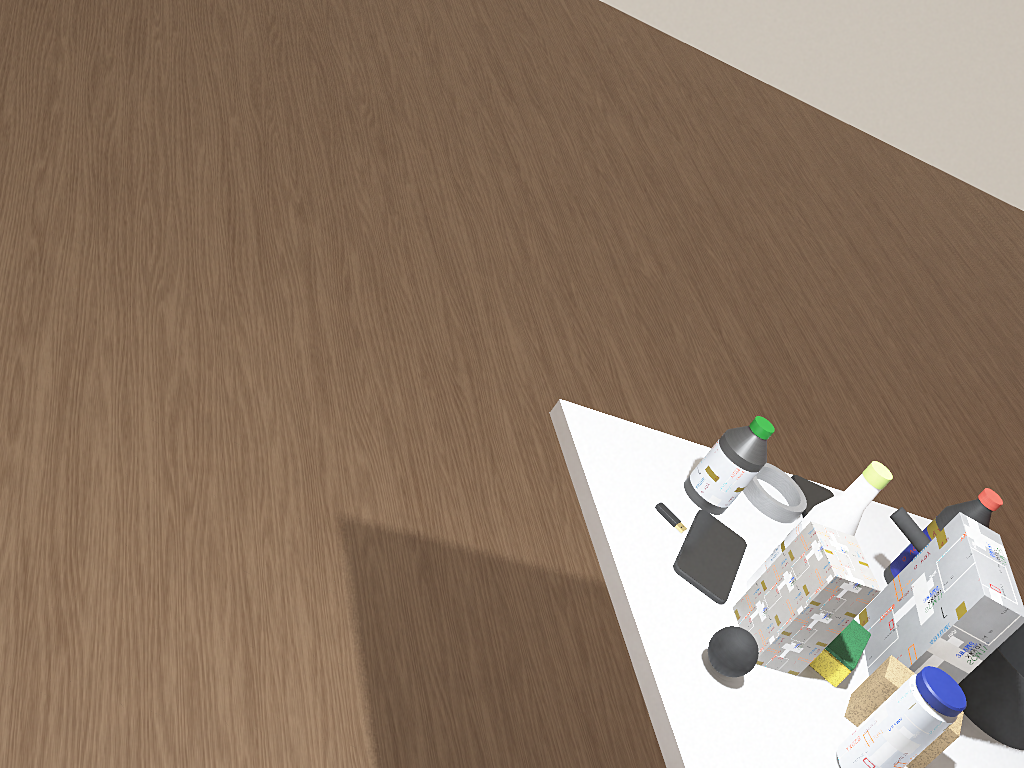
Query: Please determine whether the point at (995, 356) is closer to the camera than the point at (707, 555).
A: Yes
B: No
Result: B: No
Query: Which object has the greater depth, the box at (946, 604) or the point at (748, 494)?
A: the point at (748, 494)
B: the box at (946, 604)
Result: A: the point at (748, 494)
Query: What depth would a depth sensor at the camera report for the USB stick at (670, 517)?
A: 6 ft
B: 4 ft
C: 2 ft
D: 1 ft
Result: A: 6 ft
